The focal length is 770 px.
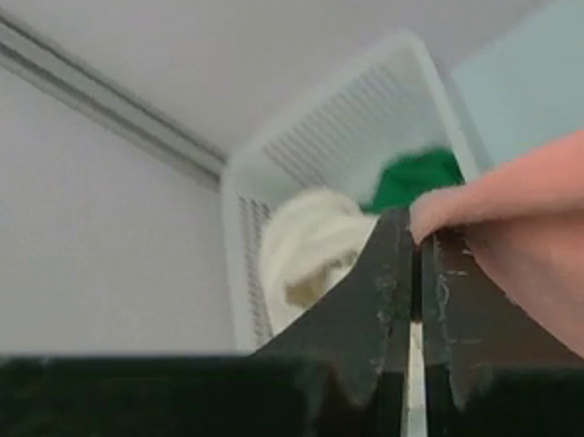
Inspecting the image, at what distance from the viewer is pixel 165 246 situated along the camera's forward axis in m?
0.72

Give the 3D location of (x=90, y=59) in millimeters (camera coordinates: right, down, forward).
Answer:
(-182, -148, 730)

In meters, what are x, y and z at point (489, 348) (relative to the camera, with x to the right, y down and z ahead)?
(0.021, 0.014, 0.082)

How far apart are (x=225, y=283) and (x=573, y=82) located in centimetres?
38.4

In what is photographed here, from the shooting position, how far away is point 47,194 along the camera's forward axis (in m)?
0.64

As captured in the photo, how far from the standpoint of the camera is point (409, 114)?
78.1cm

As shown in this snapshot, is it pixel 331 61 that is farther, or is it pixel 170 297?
pixel 331 61

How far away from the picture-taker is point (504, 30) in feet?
2.54

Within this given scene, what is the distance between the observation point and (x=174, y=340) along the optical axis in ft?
2.15

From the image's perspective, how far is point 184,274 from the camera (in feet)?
2.36

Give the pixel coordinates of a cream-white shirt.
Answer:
(309, 240)

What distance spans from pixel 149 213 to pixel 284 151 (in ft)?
0.54

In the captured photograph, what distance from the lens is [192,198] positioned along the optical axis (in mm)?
799

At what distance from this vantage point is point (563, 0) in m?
0.73

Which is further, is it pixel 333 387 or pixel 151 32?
pixel 151 32

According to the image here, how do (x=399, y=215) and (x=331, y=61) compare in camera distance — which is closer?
(x=399, y=215)

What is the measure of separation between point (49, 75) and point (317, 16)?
0.25 m

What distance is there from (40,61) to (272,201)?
26.7 cm
